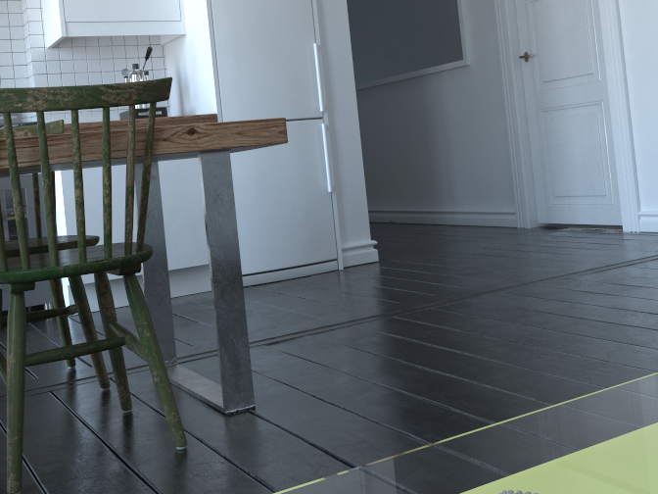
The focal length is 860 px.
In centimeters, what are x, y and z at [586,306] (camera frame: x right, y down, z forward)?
(90, 20, 304)

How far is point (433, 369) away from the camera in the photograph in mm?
2434

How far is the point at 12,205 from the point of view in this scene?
4.01m

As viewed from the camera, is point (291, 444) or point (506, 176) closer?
point (291, 444)

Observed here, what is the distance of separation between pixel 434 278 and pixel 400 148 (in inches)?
121

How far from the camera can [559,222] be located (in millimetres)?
5545

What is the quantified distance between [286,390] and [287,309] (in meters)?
1.25

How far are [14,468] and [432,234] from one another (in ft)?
14.3

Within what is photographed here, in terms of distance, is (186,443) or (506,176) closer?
(186,443)

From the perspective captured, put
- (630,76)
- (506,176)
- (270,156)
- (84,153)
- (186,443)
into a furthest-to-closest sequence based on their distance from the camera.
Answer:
(506,176), (630,76), (270,156), (186,443), (84,153)

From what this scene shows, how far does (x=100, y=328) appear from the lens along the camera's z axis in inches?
143

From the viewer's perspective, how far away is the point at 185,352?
297cm

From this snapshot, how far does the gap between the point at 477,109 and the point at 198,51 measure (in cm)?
236

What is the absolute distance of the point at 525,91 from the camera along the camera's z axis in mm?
5623

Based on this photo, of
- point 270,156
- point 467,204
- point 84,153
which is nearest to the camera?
point 84,153

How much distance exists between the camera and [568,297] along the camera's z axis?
3.23 meters

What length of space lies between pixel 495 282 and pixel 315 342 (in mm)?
1098

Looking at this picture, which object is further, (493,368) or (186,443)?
(493,368)

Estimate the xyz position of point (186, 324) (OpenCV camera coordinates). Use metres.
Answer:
(-0.57, 0.31, 3.52)

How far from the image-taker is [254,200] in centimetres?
437

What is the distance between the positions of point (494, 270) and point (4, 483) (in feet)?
8.69

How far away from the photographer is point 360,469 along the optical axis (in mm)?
7638

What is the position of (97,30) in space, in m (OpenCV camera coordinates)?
(-1.17, -1.09, 4.28)
